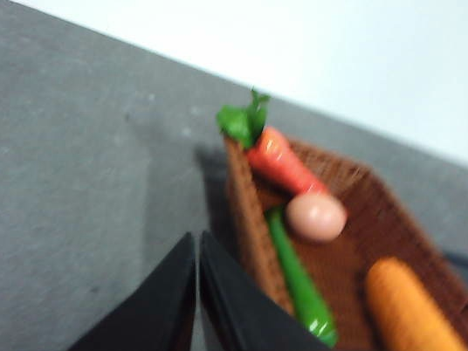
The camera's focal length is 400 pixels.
which direction does the corn have to move sideways to be centered in the pic?
Answer: Left.
In the wrist camera's frame, what's the left/right, up/down and forward/back translation from the corn at column 409, row 308 to the brown wicker basket at column 242, row 208? No need to be exact.
Answer: Left: 0.12 m; up: 0.07 m; forward: 0.01 m.
Compare the red-orange carrot and the long green vegetable: which one is farther from the gripper's fingertips?
Answer: The red-orange carrot.
